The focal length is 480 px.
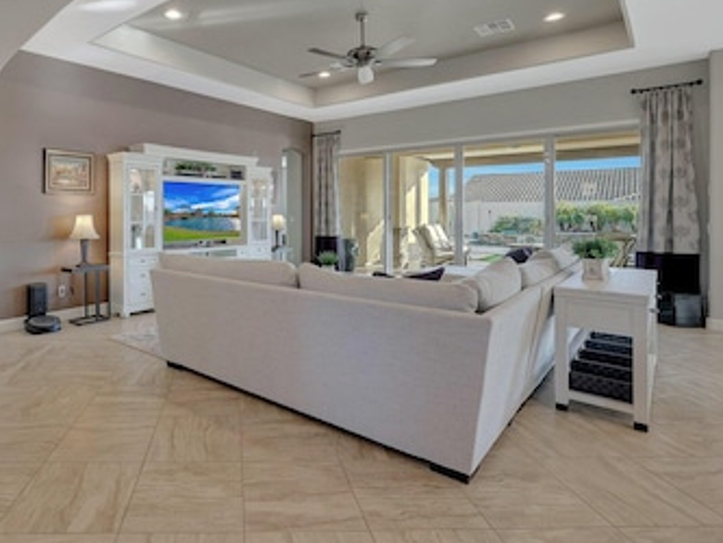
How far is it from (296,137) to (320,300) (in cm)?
576

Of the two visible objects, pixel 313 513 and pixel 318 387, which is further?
pixel 318 387

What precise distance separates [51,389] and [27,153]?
270 centimetres

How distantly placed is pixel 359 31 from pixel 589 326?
11.6ft

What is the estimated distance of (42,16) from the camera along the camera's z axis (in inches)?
105

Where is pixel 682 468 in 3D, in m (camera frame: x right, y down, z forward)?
(1.35, 0.85, 2.72)

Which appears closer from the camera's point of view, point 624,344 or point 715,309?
point 624,344

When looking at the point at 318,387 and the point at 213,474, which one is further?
the point at 318,387

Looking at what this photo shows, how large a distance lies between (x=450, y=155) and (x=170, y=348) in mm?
5156

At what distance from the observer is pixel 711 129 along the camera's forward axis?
18.7ft

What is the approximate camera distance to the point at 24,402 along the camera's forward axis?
262cm

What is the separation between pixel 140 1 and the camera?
10.4 ft

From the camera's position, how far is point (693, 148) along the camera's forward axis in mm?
5910

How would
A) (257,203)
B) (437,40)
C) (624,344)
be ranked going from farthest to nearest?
(257,203) → (437,40) → (624,344)

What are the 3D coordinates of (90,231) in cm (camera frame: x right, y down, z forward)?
(-277, -41, 437)

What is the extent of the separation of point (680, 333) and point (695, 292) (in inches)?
24.5

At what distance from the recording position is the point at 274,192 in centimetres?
753

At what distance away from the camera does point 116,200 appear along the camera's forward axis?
4823mm

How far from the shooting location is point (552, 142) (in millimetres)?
6662

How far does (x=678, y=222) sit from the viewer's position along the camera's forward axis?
19.6 feet

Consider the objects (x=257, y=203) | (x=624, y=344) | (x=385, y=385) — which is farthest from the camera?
(x=257, y=203)

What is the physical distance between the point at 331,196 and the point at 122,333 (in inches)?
176

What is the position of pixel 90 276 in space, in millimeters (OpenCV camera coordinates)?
(-3039, 60, 4830)
